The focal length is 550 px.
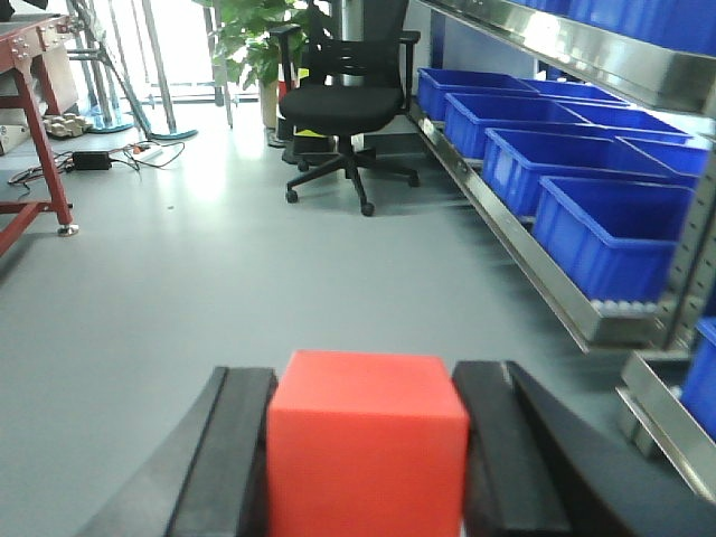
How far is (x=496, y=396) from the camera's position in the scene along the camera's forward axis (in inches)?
3.88

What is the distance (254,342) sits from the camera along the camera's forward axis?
5.432ft

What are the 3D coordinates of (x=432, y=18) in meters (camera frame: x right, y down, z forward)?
(0.367, -1.127, 2.729)

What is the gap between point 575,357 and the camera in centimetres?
159.7

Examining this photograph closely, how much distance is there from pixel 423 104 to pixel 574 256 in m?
1.44

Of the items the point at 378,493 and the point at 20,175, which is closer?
the point at 378,493

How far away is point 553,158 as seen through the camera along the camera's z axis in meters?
1.92

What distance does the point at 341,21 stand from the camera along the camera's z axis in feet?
8.67

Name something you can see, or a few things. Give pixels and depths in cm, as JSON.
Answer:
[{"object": "office chair", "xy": [341, 100], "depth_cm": 240.3}, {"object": "magnetic block", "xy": [367, 432], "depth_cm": 8.8}]

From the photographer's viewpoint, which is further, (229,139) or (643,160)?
(229,139)

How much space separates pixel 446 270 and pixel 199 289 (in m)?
0.89

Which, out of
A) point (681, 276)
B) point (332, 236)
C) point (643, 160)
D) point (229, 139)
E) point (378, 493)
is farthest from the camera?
point (229, 139)

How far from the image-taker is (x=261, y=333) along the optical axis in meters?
1.69

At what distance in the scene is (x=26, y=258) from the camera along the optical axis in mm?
2110

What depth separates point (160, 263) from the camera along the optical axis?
6.953ft

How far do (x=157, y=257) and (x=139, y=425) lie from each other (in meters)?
0.91

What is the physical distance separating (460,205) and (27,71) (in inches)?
70.73

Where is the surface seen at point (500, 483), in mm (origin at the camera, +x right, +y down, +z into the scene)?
(21, 34, 81)
